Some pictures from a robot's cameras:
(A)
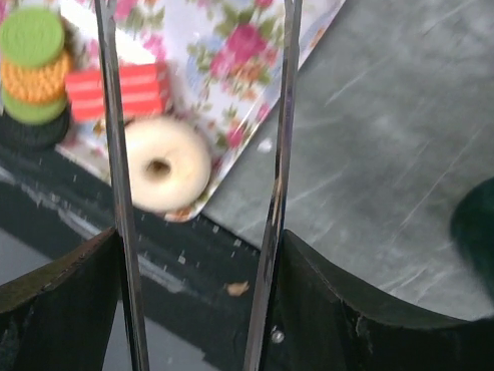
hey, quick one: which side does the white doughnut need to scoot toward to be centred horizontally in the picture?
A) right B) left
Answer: A) right
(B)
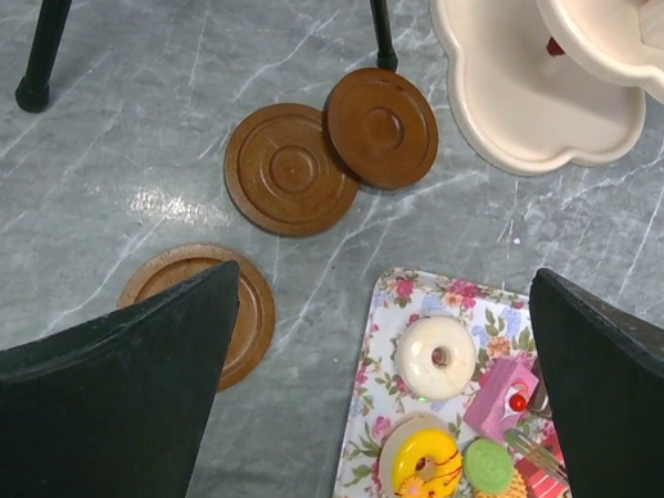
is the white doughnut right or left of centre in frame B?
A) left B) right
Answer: B) right
